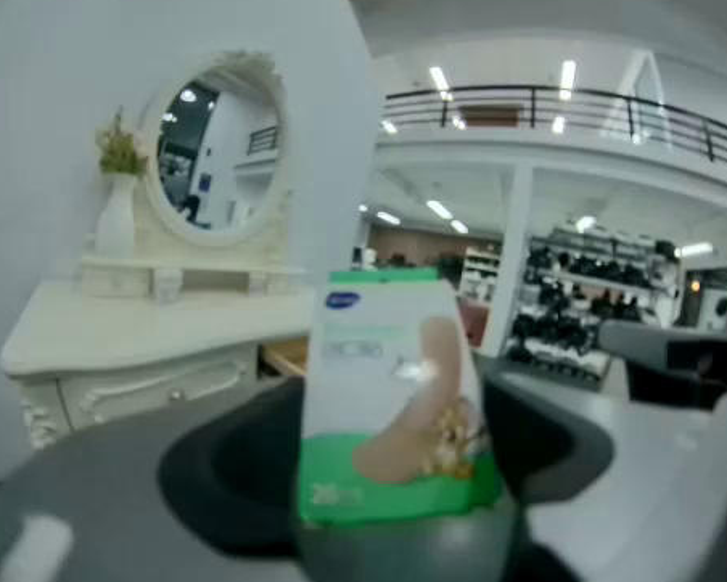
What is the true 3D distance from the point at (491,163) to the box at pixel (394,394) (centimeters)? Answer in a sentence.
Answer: The vector from the point at (491,163) to the box at pixel (394,394) has a length of 323.7 centimeters.
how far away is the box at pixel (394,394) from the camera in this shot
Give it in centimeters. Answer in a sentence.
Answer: The camera is separated from the box at pixel (394,394) by 8.6 centimeters.
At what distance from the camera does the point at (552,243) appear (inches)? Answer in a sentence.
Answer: Measured from the camera, the point at (552,243) is 89.4 inches away.
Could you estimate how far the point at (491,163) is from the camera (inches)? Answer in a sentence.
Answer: The range from the camera to the point at (491,163) is 96.4 inches.
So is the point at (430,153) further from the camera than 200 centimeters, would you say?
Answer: yes
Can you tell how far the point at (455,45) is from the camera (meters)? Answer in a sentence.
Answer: The camera sees the point at (455,45) at a depth of 2.897 meters.
